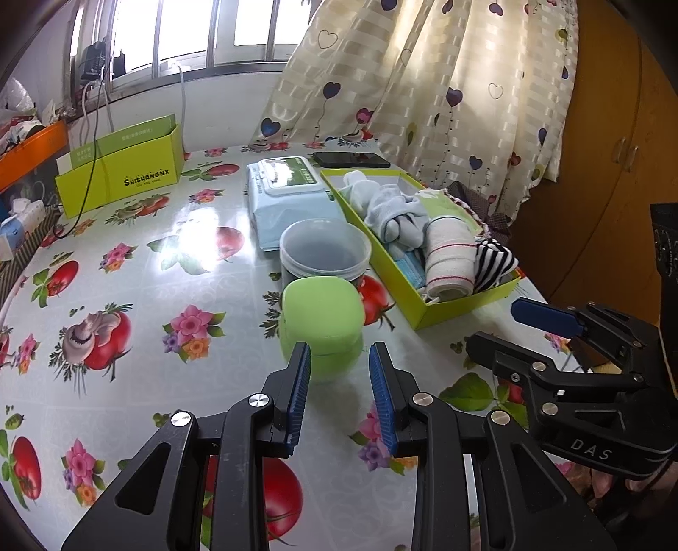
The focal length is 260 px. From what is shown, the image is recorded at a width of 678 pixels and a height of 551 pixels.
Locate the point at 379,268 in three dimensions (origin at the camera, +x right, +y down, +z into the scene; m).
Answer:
(0.042, -0.015, 0.254)

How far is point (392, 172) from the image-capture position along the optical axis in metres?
0.418

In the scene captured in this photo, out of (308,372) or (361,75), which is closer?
(308,372)

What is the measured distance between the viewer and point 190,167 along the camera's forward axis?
44.9 centimetres

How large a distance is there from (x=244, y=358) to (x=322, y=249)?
0.335 feet

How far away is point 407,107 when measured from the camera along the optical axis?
569mm

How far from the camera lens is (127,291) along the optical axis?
0.206m

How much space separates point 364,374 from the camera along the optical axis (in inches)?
7.35

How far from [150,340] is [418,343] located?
231mm

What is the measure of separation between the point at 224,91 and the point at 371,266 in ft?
1.784

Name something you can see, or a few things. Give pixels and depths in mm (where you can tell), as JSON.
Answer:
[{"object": "pale green lid", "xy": [322, 322], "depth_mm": 142}, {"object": "open lime-green box printed SHISHANGNX", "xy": [123, 170]}, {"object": "clear plastic lid", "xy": [324, 252]}]

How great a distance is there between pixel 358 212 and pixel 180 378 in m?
0.243

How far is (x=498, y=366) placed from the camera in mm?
107

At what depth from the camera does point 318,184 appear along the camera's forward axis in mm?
262

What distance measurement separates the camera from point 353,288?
165mm

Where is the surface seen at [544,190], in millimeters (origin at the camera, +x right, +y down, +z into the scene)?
(765, -348, 684)

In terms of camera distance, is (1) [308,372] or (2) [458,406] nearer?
(1) [308,372]

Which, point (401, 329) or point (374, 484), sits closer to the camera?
point (374, 484)
